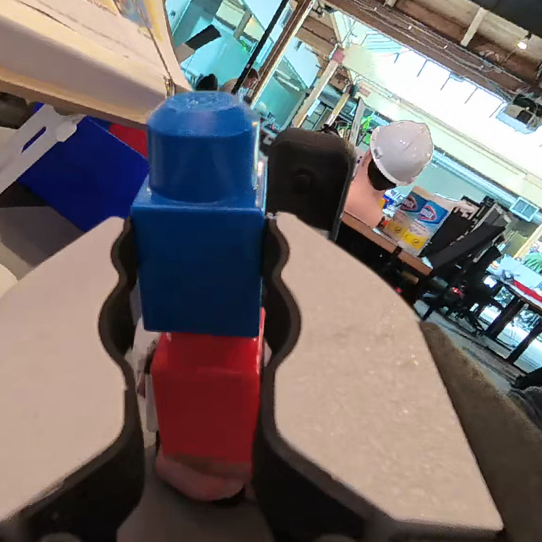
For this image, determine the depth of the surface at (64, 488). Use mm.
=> Roughly 62 millimeters from the viewpoint.
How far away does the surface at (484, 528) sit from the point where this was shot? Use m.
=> It's about 0.066 meters away.
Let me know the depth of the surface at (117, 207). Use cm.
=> The camera is 49.9 centimeters from the surface at (117, 207).
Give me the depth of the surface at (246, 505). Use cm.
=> I'd say 31.0 centimeters.
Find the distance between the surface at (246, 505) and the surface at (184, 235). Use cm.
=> I get 23.9 centimeters.
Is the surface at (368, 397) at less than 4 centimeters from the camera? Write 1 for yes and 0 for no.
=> 0
